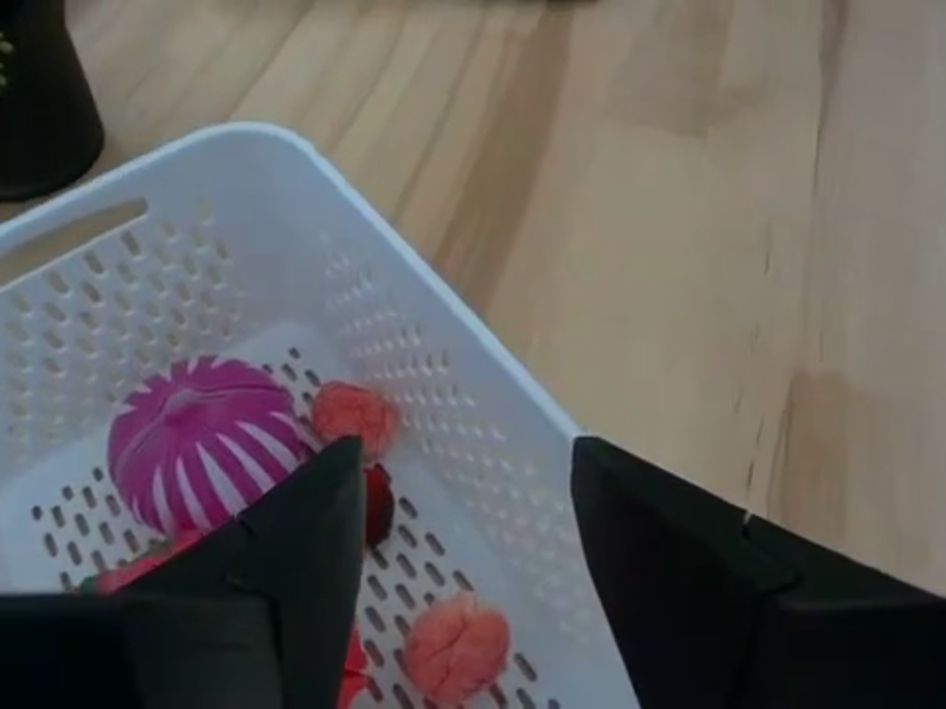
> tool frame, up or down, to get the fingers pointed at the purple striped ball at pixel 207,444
In gripper coordinates, the vertical direction toward the purple striped ball at pixel 207,444 is down.
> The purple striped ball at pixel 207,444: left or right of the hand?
For the purple striped ball at pixel 207,444, it's left.
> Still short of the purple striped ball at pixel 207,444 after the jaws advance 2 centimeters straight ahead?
Yes.
